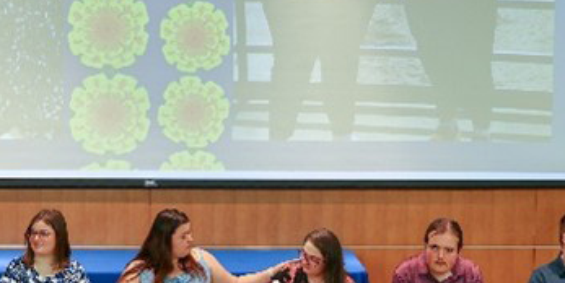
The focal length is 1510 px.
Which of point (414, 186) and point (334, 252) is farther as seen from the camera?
point (414, 186)

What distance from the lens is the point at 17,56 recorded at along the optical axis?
7561 mm

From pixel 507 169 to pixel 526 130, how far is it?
23cm

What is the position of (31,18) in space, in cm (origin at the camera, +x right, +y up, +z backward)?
(-126, 62, -756)

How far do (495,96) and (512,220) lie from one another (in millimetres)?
652

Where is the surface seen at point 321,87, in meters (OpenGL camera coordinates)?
(0.20, 0.28, -7.75)

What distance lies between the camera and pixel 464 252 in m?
7.93

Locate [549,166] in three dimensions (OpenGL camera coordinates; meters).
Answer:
(1.38, -0.13, -7.98)

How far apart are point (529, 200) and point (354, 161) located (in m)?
0.95

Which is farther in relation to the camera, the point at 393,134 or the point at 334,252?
the point at 393,134

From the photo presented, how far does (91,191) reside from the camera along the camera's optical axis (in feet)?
25.1

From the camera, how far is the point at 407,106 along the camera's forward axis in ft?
25.6

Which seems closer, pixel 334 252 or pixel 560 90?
pixel 334 252

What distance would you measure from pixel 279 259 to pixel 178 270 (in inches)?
49.8

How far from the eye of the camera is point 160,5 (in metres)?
7.63

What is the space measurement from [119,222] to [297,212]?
0.91 m

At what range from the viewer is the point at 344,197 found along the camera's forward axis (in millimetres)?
7834

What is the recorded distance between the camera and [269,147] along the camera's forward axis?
774 centimetres

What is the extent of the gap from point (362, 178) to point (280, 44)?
2.64 feet

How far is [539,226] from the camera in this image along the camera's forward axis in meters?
7.99

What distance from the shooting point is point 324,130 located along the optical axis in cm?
777
